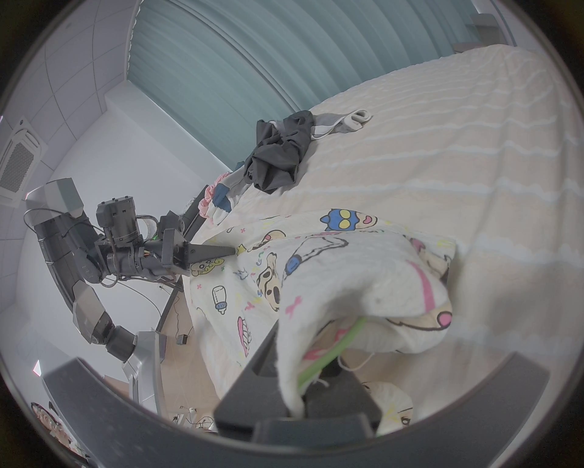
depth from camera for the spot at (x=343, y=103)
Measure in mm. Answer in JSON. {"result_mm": 591}
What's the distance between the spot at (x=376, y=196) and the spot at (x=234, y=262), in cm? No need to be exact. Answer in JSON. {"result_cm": 23}
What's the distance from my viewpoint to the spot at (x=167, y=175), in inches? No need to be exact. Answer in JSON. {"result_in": 72}
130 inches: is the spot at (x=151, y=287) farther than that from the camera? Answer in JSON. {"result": false}
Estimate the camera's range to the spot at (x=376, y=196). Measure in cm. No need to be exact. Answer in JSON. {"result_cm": 20}
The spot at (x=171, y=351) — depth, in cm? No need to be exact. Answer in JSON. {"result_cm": 128}
